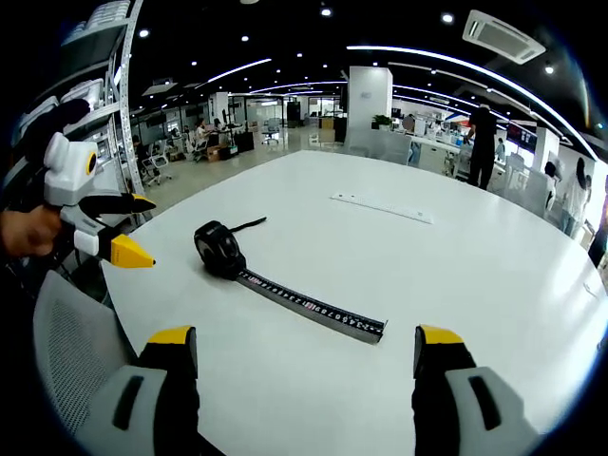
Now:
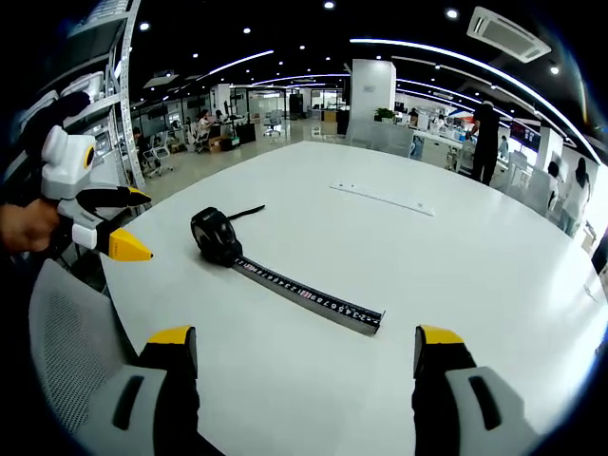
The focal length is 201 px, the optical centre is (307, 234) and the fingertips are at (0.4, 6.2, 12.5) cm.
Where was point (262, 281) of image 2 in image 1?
[267, 294]
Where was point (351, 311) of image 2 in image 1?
[355, 321]
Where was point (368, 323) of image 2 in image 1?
[371, 332]
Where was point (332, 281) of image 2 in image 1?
[334, 291]
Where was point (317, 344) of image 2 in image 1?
[322, 353]
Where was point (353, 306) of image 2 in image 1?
[357, 316]
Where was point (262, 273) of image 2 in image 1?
[267, 285]
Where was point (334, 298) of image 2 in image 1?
[338, 309]
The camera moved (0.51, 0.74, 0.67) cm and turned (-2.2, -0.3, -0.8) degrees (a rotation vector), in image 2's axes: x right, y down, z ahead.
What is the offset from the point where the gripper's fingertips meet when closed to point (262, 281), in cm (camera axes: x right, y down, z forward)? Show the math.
In image 1: (267, 294)
Lens distortion: small
Corrected for the turn = (267, 294) rotated by (2.2, 0.3, 0.8) degrees = (268, 285)
Shift in x = 268 - 262 = 6 px, too small to triangulate
Depth by eye ≈ 27.3 cm
Right of the camera ≈ -6.4 cm
Down from the camera ≈ 6.6 cm
Offset = (right, down, depth) - fingertips = (-6.4, 6.6, 27.3) - (0.4, 6.2, 12.5) = (-6.8, 0.4, 14.8) cm
Would closing now pinch that exact spot? no
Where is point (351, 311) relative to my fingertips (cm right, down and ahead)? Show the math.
In image 1: (355, 321)
Lens distortion: small
Corrected for the turn = (355, 321) rotated by (2.2, 0.3, 0.8) degrees = (354, 313)
Shift in x = 354 - 351 = 3 px, too small to triangulate
Depth by eye ≈ 22.6 cm
Right of the camera ≈ 5.3 cm
Down from the camera ≈ 9.2 cm
Offset = (right, down, depth) - fingertips = (5.3, 9.2, 22.6) - (0.4, 6.2, 12.5) = (4.9, 3.0, 10.1) cm
Would closing now pinch that exact spot? no
